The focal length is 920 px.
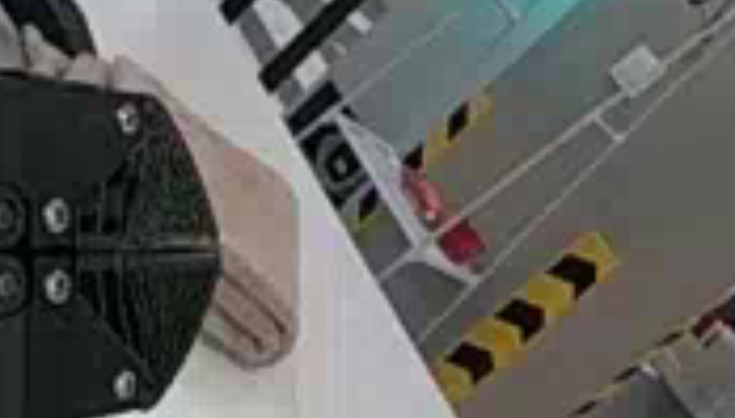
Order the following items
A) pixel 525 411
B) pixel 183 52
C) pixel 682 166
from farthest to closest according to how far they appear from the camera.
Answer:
pixel 525 411 > pixel 682 166 > pixel 183 52

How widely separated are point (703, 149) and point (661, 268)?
438mm

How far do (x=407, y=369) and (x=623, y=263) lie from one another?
1.832m

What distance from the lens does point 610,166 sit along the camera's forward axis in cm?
239.7

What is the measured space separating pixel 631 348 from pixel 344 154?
3.687ft

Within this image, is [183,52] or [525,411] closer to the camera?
[183,52]

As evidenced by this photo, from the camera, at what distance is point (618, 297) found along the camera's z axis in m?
2.573

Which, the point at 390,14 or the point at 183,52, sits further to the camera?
the point at 390,14

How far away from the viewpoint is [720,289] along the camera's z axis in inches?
111.52

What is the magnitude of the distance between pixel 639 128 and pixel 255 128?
1.725 m

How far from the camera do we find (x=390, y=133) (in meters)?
2.946

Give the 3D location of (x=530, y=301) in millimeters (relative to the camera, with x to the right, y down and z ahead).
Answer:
(444, 252, 2450)

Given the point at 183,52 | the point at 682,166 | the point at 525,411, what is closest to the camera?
the point at 183,52

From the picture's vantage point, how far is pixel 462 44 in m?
2.876

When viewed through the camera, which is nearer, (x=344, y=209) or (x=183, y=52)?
(x=183, y=52)

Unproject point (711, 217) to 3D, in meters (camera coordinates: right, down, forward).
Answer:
(0.971, 0.022, 2.476)

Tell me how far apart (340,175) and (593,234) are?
0.950 m

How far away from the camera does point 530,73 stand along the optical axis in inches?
105.86

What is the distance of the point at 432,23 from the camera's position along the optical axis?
3023 mm

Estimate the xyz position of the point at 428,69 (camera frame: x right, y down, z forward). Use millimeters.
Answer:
(202, -437, 2919)

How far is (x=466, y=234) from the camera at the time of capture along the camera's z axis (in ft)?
7.829

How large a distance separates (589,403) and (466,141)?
1013mm

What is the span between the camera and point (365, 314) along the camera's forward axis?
0.741 meters
